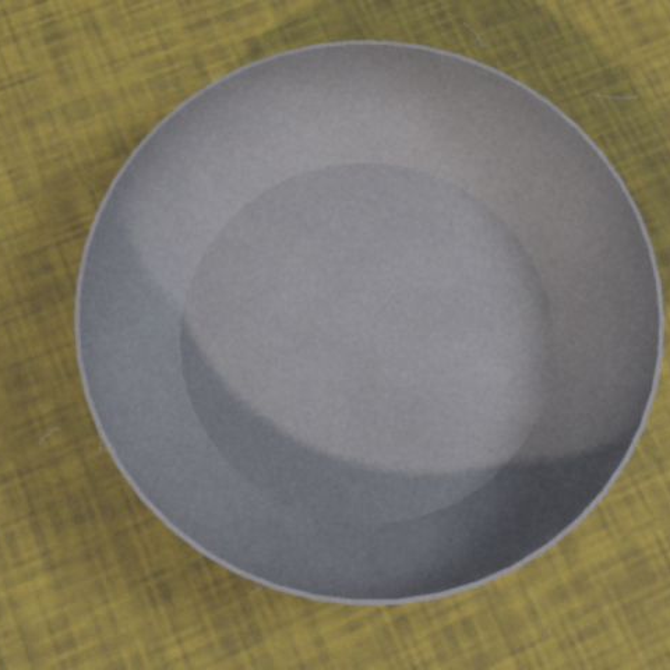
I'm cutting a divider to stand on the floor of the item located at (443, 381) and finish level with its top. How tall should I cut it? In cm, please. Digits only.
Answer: 3.4
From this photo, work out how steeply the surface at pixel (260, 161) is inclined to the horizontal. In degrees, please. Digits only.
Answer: 38
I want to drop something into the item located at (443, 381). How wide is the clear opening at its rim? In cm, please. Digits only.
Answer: 16.1
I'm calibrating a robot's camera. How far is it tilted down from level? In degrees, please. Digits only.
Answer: 74
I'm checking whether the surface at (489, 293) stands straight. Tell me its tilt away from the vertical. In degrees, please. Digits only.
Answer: 90
